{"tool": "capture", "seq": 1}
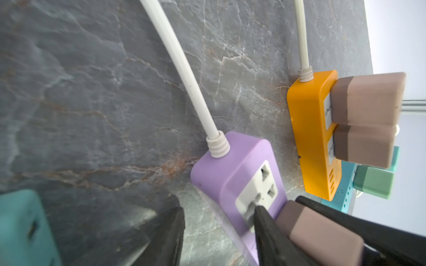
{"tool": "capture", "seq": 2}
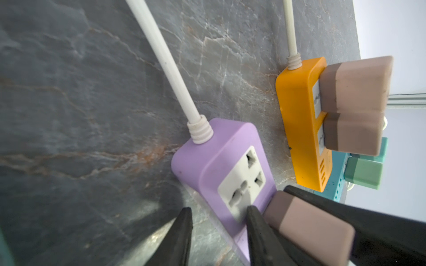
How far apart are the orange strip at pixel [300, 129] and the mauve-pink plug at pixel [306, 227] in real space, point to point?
4.0 inches
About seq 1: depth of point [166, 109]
3.4 inches
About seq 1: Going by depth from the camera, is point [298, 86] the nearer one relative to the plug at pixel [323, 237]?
Nope
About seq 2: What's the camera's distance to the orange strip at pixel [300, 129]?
6.4 inches
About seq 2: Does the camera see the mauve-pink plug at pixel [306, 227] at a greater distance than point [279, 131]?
Nope
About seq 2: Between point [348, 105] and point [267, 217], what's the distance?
4.9 inches
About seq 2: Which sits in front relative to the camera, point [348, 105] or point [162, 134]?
Point [162, 134]
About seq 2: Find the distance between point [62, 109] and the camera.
2.4 inches
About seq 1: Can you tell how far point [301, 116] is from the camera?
6.3 inches
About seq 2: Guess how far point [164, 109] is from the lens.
3.4 inches
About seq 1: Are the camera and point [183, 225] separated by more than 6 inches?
Nope
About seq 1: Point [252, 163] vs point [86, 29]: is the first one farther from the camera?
Yep
